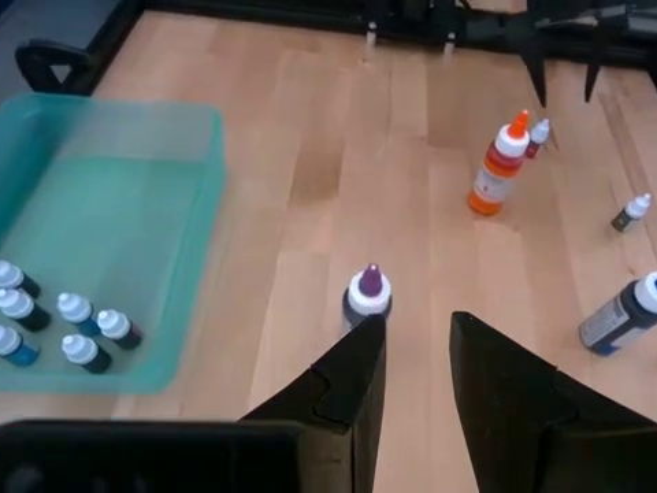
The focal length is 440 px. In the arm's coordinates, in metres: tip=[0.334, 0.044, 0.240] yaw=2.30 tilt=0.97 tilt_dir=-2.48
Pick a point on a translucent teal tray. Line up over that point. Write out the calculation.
Translucent teal tray: at (82, 191)
Spot straight below the gripper: (359, 481)
Gap right in the picture ~ -0.272 m
Gap up in the picture ~ 0.244 m
Picture right, in the arm's axes = (cos(yaw), sin(yaw)) = (cos(2.30), sin(2.30)) = (-0.666, 0.746)
Picture up, in the arm's axes = (-sin(yaw), cos(yaw)) = (-0.746, -0.666)
Move = gap right * picture right + gap up * picture up = -0.272 * (-0.666, 0.746) + 0.244 * (-0.746, -0.666) = (-0.001, -0.365) m
Goal = tip + move = (0.334, 0.044) + (-0.001, -0.365) = (0.333, -0.321) m
Distance to move = sqrt((-0.001)**2 + (-0.365)**2) = 0.365 m
Lined up before the move (within 0.02 m)? 0.365 >= 0.02, so no
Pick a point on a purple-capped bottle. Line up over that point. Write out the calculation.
Purple-capped bottle: at (366, 295)
Spot straight below the gripper: (359, 481)
Gap right in the picture ~ -0.004 m
Gap up in the picture ~ 0.093 m
Picture right, in the arm's axes = (cos(yaw), sin(yaw)) = (cos(2.30), sin(2.30)) = (-0.666, 0.746)
Picture up, in the arm's axes = (-sin(yaw), cos(yaw)) = (-0.746, -0.666)
Move = gap right * picture right + gap up * picture up = -0.004 * (-0.666, 0.746) + 0.093 * (-0.746, -0.666) = (-0.067, -0.065) m
Goal = tip + move = (0.334, 0.044) + (-0.067, -0.065) = (0.267, -0.021) m
Distance to move = sqrt((-0.067)**2 + (-0.065)**2) = 0.093 m
Lined up before the move (within 0.02 m)? 0.093 >= 0.02, so no
